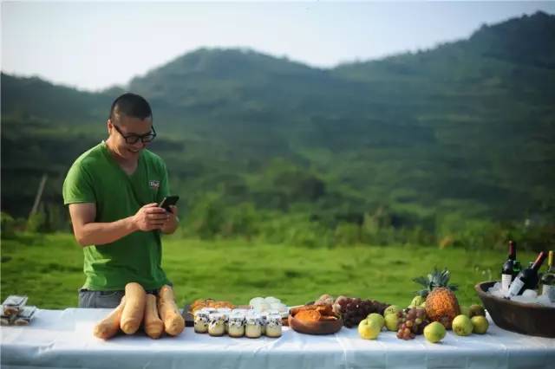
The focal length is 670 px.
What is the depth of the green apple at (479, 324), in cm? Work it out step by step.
Edges: (479, 315), (479, 334)
True size ≈ 8.3 cm
Apparent size = 334 - 315 = 19 px
Distance from the camera = focal length · true size / apparent size = 670 · 8.3 / 19 = 292.7 cm
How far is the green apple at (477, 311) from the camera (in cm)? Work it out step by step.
Edges: (468, 311), (485, 311)
True size ≈ 7.9 cm
Apparent size = 485 - 468 = 17 px
Distance from the camera = focal length · true size / apparent size = 670 · 7.9 / 17 = 311.4 cm
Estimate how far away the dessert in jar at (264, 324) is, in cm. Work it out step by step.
Edges: (263, 311), (263, 334)
True size ≈ 9.6 cm
Apparent size = 334 - 311 = 23 px
Distance from the camera = focal length · true size / apparent size = 670 · 9.6 / 23 = 279.7 cm
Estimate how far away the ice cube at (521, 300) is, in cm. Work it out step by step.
Edges: (510, 298), (537, 301)
True size ≈ 12.0 cm
Apparent size = √((537 - 510)² + (301 - 298)²) = 27 px
Distance from the camera = focal length · true size / apparent size = 670 · 12.0 / 27 = 297.8 cm
